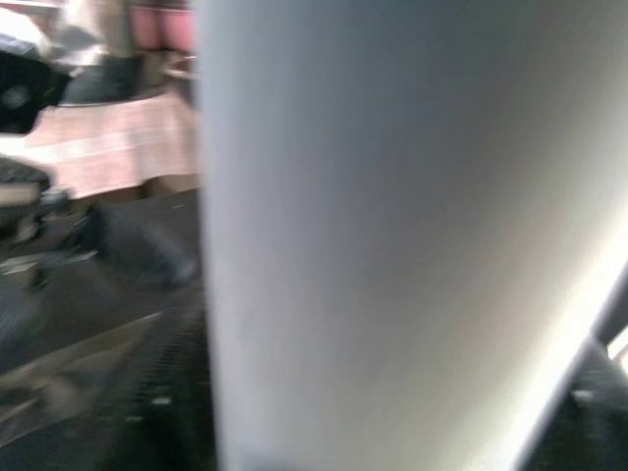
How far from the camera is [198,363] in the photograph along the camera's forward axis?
0.07m

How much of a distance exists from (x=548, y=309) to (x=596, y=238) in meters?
0.01

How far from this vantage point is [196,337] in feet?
0.22

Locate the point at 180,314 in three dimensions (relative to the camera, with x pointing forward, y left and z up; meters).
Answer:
(0.070, 0.024, -0.015)

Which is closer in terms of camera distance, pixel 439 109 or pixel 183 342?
pixel 439 109

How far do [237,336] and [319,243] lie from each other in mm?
22

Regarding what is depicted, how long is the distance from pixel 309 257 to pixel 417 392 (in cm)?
2.7

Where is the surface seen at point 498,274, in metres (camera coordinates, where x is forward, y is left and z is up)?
(0.052, -0.024, -0.006)

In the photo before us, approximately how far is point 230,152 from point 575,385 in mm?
64

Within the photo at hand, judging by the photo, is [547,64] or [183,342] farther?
[183,342]

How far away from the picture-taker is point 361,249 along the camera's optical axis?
52 millimetres

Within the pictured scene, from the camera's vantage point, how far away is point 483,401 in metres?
0.06

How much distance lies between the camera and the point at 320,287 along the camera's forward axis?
0.06 meters

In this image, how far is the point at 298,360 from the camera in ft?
0.20

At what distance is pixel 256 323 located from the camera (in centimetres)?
6.1

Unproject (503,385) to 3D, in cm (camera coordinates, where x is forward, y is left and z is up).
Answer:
(6.1, -2.9, -2.3)

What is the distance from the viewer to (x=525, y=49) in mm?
42

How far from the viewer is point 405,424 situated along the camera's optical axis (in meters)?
0.06
